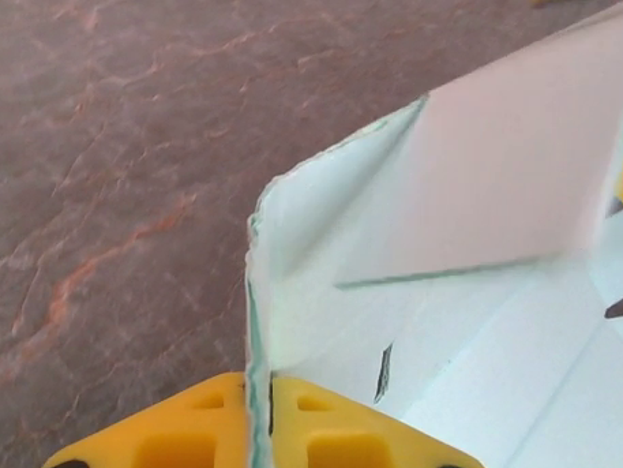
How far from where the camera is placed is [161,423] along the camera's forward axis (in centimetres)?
7.2

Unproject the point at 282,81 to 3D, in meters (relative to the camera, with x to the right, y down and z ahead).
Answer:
(-0.018, -0.096, 0.333)

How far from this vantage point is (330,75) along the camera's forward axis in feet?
1.14

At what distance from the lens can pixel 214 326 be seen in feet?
0.74

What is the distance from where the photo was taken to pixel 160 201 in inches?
10.02

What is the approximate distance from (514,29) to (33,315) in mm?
414

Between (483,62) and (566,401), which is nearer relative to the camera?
(566,401)

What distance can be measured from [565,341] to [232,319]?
153 mm

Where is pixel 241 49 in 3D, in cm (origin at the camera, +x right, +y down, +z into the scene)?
(-4.5, -12.0, 34.1)

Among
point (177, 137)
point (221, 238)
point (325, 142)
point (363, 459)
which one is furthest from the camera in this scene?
point (325, 142)

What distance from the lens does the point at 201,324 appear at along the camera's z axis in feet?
0.73

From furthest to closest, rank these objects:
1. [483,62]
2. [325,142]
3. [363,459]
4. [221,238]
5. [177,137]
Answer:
[483,62], [325,142], [177,137], [221,238], [363,459]

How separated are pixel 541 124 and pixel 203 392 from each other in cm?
9.8

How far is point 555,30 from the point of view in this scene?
18.02 inches

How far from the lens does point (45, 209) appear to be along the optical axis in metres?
0.23

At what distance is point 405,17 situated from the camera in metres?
0.41

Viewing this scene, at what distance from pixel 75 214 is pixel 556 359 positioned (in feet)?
0.75

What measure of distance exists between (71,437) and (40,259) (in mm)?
77

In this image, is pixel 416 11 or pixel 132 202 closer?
pixel 132 202

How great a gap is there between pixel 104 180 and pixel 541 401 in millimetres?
221

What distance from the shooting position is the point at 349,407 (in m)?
0.08

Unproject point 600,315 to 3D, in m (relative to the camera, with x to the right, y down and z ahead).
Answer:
(0.138, 0.039, 0.274)
